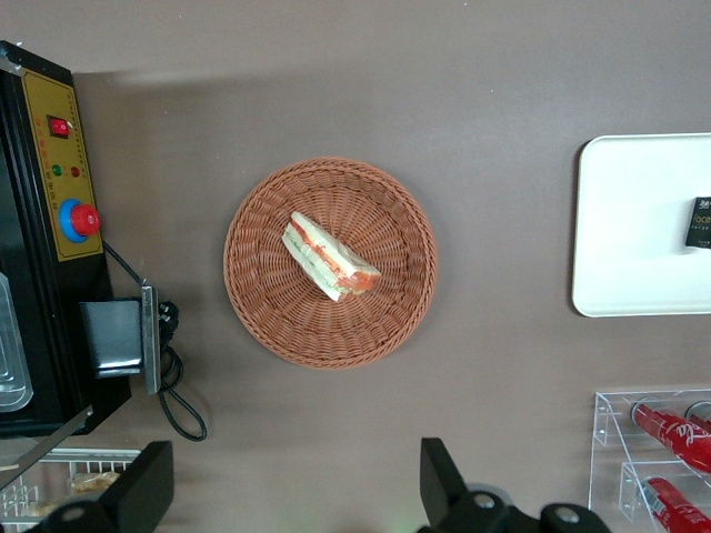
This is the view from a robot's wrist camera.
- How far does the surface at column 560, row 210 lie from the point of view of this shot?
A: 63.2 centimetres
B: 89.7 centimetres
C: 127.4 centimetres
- A
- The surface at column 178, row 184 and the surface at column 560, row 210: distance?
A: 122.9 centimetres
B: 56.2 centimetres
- B
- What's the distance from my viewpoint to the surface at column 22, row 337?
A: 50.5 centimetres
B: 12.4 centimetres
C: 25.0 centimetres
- A
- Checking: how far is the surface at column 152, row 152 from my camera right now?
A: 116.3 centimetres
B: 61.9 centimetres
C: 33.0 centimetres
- B
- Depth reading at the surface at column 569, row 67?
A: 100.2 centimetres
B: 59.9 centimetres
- B
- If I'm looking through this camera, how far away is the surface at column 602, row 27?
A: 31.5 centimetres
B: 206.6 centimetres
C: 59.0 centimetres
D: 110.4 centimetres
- C
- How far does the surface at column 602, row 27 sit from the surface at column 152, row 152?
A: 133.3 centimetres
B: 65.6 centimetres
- B
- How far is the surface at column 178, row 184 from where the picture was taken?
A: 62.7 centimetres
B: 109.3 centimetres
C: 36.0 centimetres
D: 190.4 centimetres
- A
